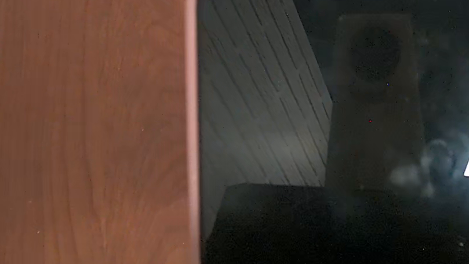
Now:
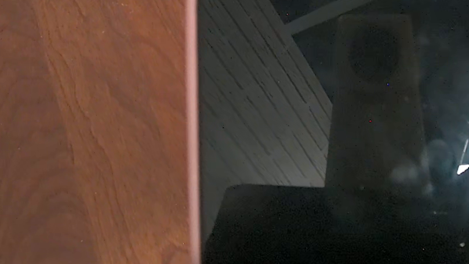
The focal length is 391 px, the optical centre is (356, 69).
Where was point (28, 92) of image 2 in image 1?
[170, 83]
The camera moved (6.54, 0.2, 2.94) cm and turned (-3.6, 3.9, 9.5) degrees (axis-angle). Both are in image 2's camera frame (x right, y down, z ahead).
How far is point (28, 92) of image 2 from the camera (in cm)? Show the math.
Match in image 1: (170, 83)
Lens distortion: small
Corrected for the turn = (170, 83) rotated by (3.6, -3.9, -9.5) degrees = (140, 92)
Parallax in x = 140 - 28 = 112 px
Pixels from centre = 140 - 356 = -216 px
Depth = (focal length * move right - pixels from centre * move ahead) / parallax = (391 * 6.54 - (-216) * 2.94) / 112 = (2557.14 - (-635.04)) / 112 = 3192.18 / 112 = 28.5 cm
